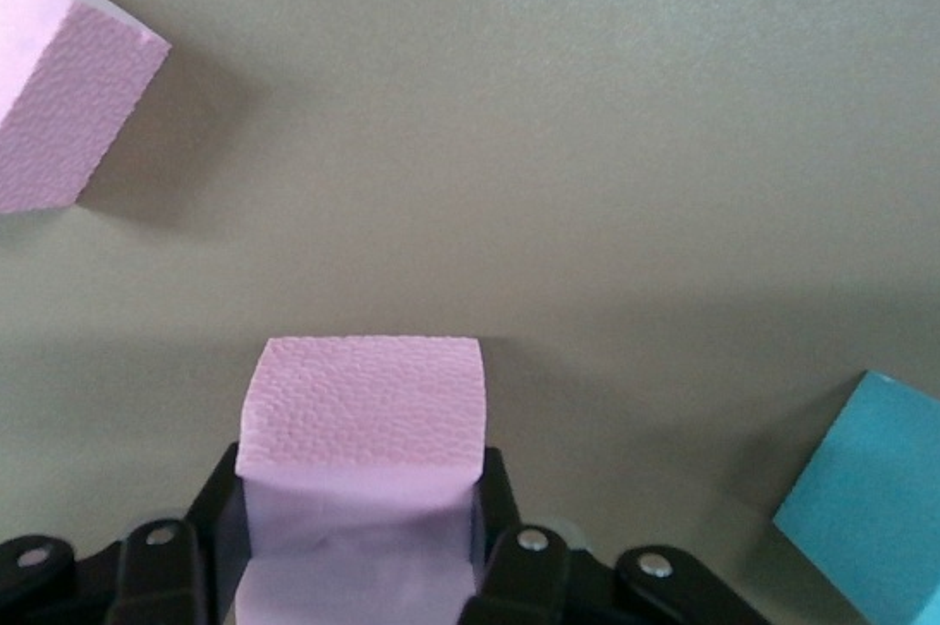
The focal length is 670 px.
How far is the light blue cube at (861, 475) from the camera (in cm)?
19.4
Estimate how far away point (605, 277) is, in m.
0.204
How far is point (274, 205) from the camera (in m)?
0.203
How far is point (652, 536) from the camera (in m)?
0.215
